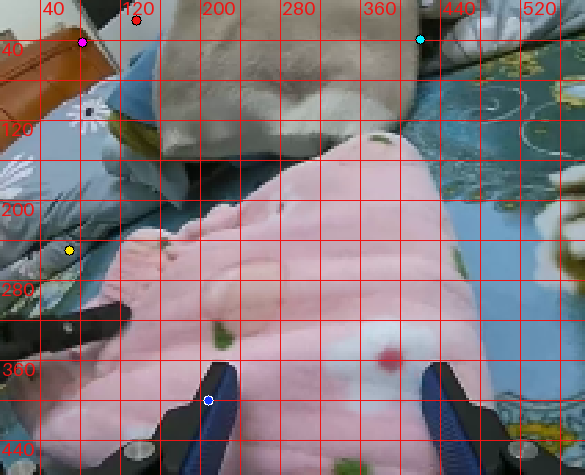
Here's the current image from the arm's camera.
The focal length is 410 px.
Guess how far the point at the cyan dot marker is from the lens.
From the lens, the point at the cyan dot marker is about 18.6 inches away.
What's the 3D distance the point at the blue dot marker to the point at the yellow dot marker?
The vector from the point at the blue dot marker to the point at the yellow dot marker has a length of 29.8 inches.
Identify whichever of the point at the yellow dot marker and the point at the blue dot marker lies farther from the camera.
Between the point at the blue dot marker and the point at the yellow dot marker, the one that lies farther from the camera is the point at the yellow dot marker.
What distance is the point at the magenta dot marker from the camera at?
The depth of the point at the magenta dot marker is 58.9 inches.
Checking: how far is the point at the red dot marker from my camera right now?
In camera coordinates, the point at the red dot marker has a depth of 67.5 inches.
